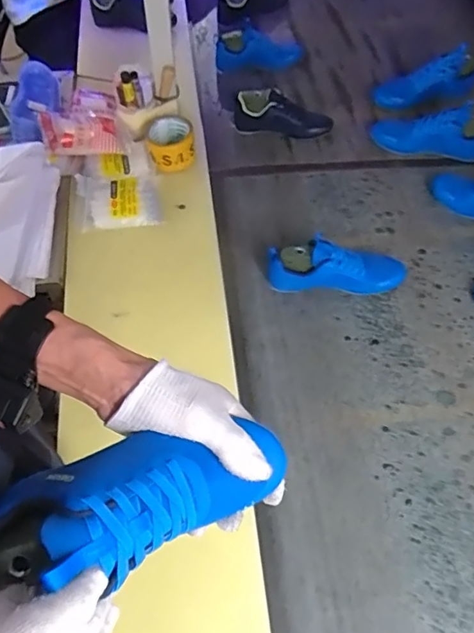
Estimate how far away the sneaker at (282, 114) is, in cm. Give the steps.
Edge pixels: (233, 110), (333, 122)
Actual size across the view ≈ 21.5 cm
Size in the image = √((333 - 233)² + (122 - 110)²) = 101 px
Focal length ≈ 500 px
Distance from the camera = focal length · actual size / size in the image = 500 · 21.5 / 101 = 106.4 cm
